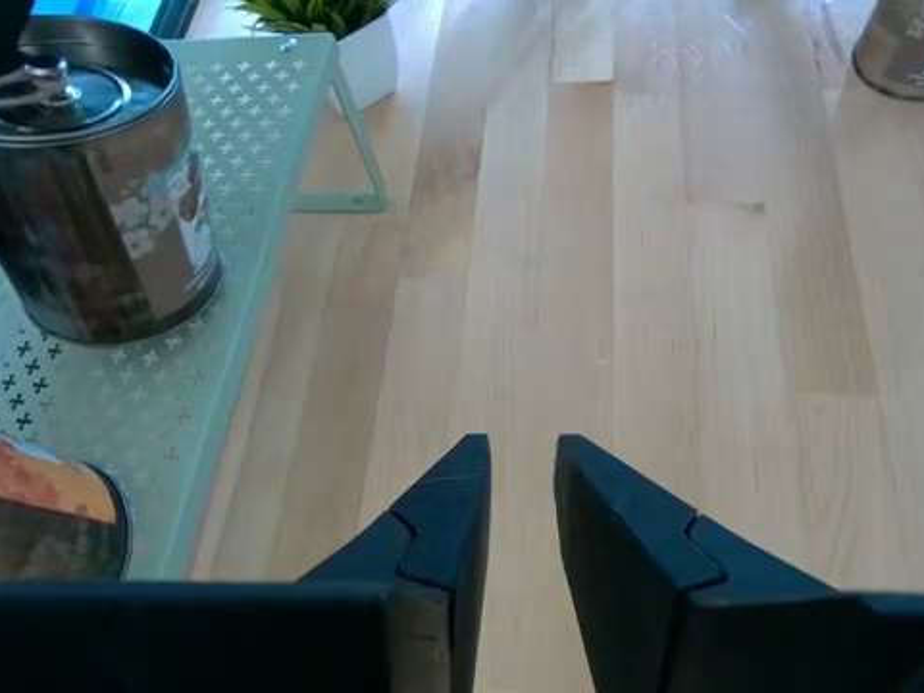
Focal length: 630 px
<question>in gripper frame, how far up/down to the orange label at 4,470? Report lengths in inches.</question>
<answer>The gripper should go 1.5in down.</answer>
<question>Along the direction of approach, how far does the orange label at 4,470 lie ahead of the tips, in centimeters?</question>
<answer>Around 6.1cm forward.</answer>
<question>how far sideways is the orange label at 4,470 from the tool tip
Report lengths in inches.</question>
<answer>Roughly 5.7in left for the orange label at 4,470.</answer>
